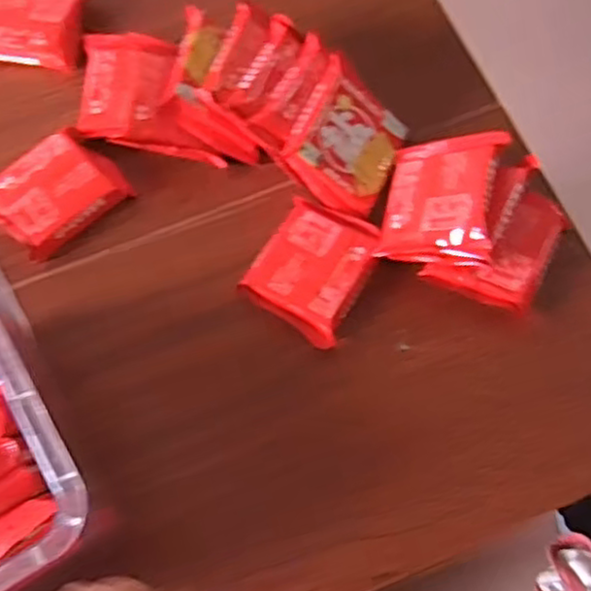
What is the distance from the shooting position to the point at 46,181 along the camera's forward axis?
1.710 ft

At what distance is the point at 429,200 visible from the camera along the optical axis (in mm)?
451

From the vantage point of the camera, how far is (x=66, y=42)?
22.88 inches

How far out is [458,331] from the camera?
466mm

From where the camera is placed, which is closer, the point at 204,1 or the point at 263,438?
the point at 263,438

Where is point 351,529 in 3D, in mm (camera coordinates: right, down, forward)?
(39, 161, 462)

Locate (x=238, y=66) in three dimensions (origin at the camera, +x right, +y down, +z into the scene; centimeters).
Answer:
(-3.8, -15.9, 50.3)

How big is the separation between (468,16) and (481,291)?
127.2cm

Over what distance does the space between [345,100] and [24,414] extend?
0.972 ft

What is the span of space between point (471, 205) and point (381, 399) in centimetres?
14.6

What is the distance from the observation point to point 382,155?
49.8 centimetres

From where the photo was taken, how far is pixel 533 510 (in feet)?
1.419

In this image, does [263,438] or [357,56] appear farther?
[357,56]

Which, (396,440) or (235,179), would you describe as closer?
(396,440)

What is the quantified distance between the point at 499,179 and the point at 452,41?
0.533ft

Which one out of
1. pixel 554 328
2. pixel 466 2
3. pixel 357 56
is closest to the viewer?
pixel 554 328

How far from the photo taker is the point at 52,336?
47.9cm

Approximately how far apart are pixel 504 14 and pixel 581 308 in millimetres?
1244

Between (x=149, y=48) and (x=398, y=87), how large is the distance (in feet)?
0.630

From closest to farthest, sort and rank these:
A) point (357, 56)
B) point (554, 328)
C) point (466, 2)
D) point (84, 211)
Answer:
point (554, 328), point (84, 211), point (357, 56), point (466, 2)

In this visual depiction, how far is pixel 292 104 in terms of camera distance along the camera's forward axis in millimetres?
481

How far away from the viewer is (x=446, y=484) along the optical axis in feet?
1.505

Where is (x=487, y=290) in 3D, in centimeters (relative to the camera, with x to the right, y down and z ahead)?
(12.9, -0.3, 45.2)
